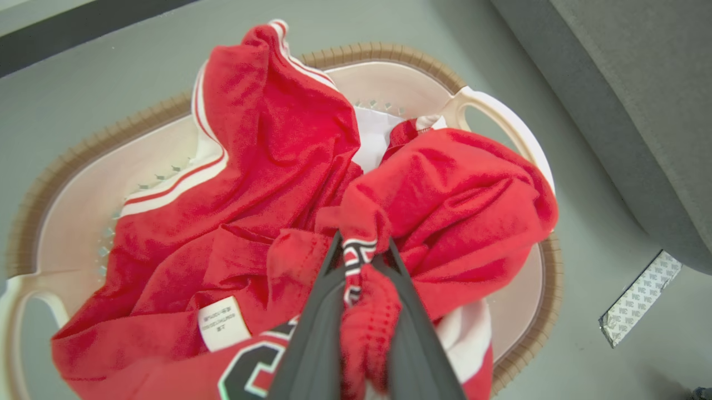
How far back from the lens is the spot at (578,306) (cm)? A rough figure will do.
34

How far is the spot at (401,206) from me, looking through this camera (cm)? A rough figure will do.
11

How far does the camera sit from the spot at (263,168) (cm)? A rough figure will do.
19

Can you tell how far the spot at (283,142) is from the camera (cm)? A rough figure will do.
18

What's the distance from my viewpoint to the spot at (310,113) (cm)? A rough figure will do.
18

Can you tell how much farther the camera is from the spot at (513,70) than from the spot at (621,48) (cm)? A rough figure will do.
15

